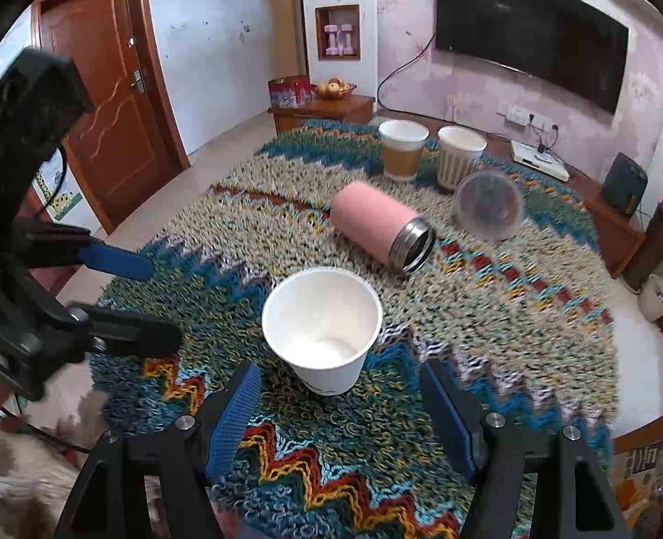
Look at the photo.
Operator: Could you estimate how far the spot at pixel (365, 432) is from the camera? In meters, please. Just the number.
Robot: 0.191
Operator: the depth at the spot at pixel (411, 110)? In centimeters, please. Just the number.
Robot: 152.1
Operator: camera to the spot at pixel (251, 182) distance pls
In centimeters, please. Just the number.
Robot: 44.6
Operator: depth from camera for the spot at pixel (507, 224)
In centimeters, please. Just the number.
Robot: 30.8
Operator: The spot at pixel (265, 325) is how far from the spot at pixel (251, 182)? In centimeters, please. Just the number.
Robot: 34.8
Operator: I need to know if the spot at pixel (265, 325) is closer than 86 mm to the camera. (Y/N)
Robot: N.
